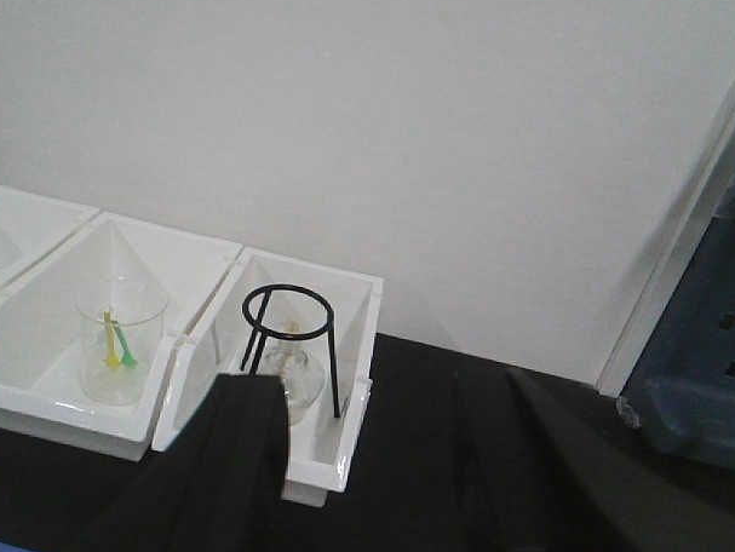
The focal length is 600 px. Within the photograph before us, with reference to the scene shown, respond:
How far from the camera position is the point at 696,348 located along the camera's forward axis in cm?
69.0

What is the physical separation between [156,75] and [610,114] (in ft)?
1.568

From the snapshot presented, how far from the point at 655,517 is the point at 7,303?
1.801 feet

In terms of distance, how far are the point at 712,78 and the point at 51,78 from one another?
68.7 centimetres

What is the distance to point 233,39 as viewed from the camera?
2.011ft

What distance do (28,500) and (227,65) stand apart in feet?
1.442

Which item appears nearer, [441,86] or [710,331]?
[441,86]

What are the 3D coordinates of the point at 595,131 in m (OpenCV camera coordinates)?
(0.236, -0.150, 0.617)

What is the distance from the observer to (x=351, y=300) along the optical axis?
665 mm

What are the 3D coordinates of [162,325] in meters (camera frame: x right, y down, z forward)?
(-0.188, 0.045, 0.558)

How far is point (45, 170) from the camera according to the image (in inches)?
28.06

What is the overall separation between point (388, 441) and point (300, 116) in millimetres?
353

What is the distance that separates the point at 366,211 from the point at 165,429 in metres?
0.327

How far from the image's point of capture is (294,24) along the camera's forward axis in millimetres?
599

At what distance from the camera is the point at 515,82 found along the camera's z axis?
603 mm

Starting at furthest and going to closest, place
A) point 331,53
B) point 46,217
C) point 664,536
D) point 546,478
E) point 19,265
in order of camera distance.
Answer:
1. point 46,217
2. point 331,53
3. point 19,265
4. point 546,478
5. point 664,536

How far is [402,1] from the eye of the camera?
578mm

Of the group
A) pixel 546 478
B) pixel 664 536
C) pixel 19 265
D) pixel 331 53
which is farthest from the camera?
pixel 331 53

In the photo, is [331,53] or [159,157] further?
[159,157]

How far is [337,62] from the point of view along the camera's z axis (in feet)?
2.009

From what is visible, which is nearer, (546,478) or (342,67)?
(546,478)

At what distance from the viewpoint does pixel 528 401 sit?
0.329 feet

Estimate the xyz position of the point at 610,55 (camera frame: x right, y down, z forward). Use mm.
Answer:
(238, -216, 581)
